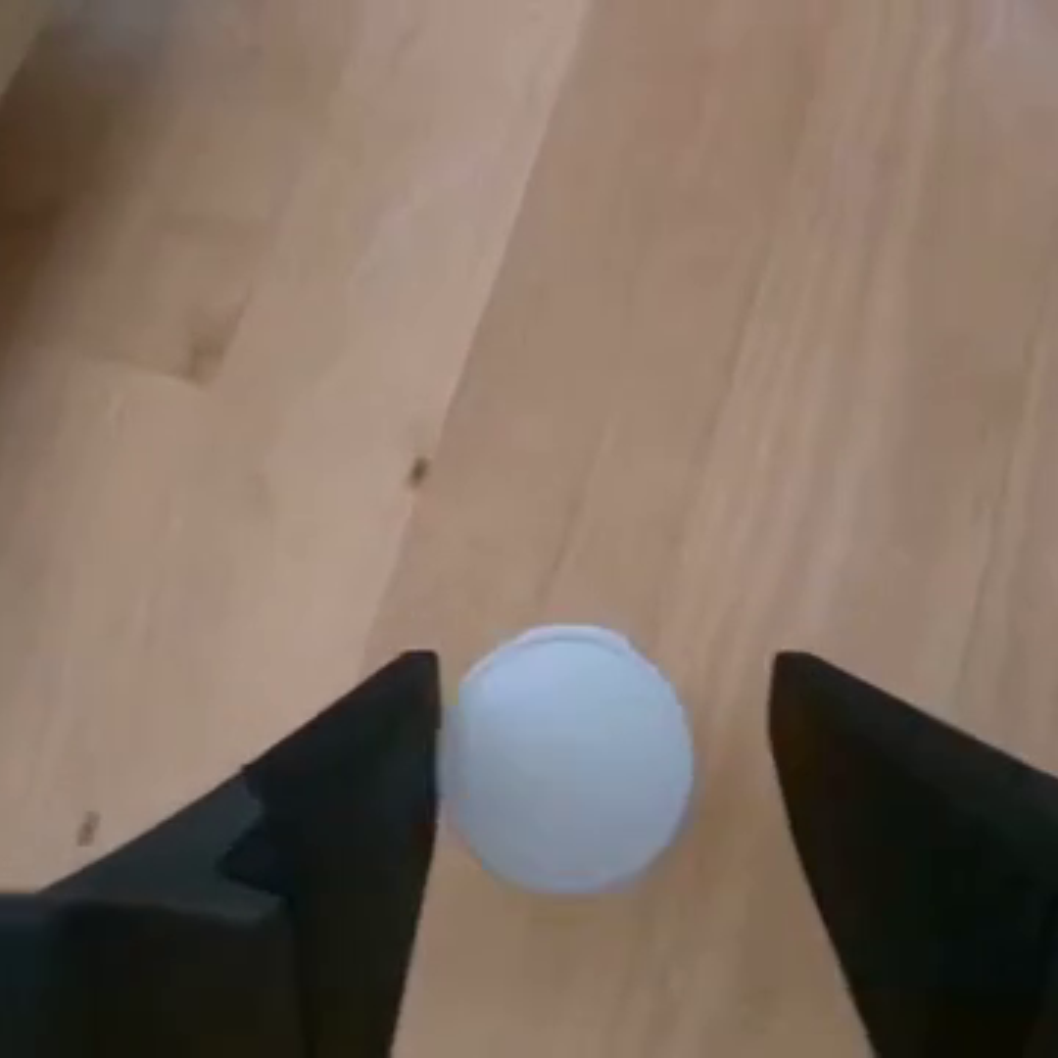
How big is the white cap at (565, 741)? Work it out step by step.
Real span ≈ 2.6 cm
Endpoints: (565, 627), (565, 891)
Apparent span = 891 − 627 = 264 px
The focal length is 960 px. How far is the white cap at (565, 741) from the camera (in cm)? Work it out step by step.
Depth = focal length × real span ÷ apparent span = 960 × 2.6 ÷ 264 = 9.5 cm
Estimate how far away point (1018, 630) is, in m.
0.148
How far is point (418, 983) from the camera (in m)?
0.149
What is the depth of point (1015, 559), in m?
0.151
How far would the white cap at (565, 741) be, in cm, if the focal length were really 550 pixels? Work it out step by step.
Depth = focal length × real span ÷ apparent span = 550 × 2.6 ÷ 264 = 5.4 cm
